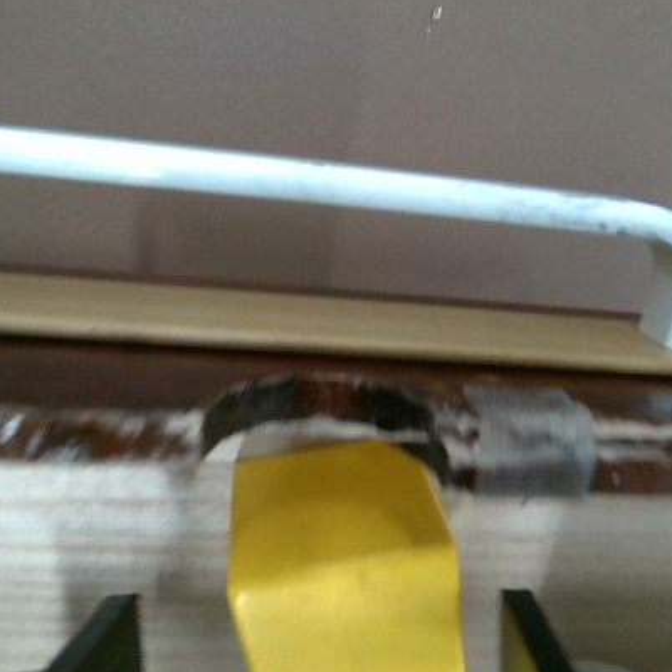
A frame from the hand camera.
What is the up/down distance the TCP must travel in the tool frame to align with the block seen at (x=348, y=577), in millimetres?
In the end effector frame, the vertical misalignment between the approach axis and the block seen at (x=348, y=577) is 20 mm up.

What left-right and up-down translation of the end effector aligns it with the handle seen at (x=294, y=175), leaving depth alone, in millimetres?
The end effector points straight at the handle seen at (x=294, y=175) after shifting 2 mm left and 100 mm up.

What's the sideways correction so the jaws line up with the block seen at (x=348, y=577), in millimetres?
Taken left-right from the claw, the block seen at (x=348, y=577) is located 7 mm right.

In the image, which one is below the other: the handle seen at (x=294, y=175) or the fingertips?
In the image, the fingertips are below the handle seen at (x=294, y=175).

